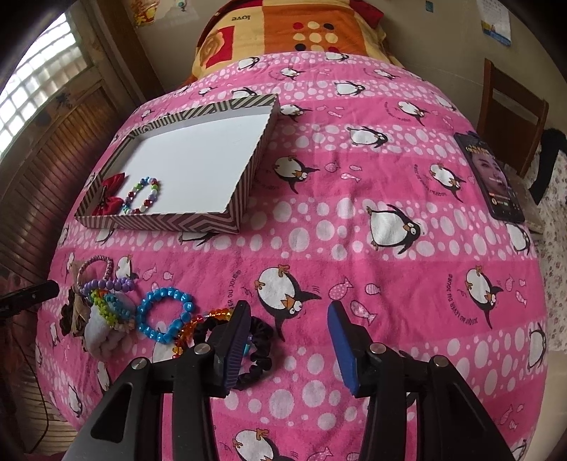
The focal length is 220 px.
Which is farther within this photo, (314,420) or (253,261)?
(253,261)

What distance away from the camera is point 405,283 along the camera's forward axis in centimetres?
16.0

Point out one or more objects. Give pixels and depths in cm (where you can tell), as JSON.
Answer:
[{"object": "phone", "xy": [488, 177]}, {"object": "blue bead bracelet", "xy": [164, 315]}, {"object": "striped box", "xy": [159, 221], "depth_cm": 19.8}, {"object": "orange pillow", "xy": [293, 32]}, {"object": "wooden chair", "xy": [510, 103]}]

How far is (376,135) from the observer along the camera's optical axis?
0.24 meters

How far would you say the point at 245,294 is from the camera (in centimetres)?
17.7

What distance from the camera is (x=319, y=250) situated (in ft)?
0.61

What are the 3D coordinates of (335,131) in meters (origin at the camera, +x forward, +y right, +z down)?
(0.256, 0.066, -0.161)

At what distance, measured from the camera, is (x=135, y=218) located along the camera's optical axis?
19.9cm

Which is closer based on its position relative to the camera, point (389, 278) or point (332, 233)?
point (389, 278)

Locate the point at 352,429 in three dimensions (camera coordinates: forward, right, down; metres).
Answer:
(0.116, 0.050, 0.132)

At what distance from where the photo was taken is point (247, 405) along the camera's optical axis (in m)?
0.14

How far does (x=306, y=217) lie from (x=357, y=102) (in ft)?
0.78

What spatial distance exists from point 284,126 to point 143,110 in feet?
1.56

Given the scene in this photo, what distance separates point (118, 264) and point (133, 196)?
111 millimetres

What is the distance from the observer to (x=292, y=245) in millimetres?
191

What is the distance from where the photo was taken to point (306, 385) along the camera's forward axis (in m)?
0.14

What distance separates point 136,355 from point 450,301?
29.9 centimetres

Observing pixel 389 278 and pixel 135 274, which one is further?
pixel 135 274
